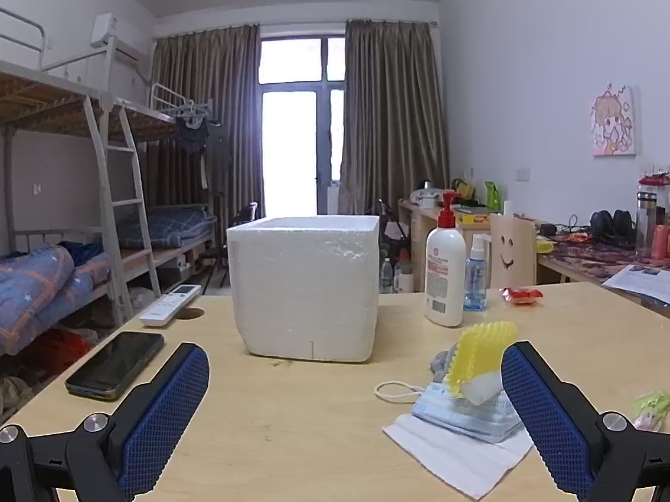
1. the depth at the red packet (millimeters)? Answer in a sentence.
From the viewpoint of this photo, the red packet is 590 millimetres away.
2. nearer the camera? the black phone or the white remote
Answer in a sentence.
Of the black phone and the white remote, the one in front from the camera's view is the black phone.
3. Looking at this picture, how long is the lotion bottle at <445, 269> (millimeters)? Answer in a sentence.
In the real world, the longest dimension of the lotion bottle at <445, 269> is about 200 millimetres.
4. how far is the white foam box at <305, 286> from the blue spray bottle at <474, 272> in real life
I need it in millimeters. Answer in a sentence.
Measured point to point, the blue spray bottle at <474, 272> and the white foam box are 309 millimetres apart.
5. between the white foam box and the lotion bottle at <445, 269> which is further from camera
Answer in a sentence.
Of the white foam box and the lotion bottle at <445, 269>, the more remote from the camera is the lotion bottle.
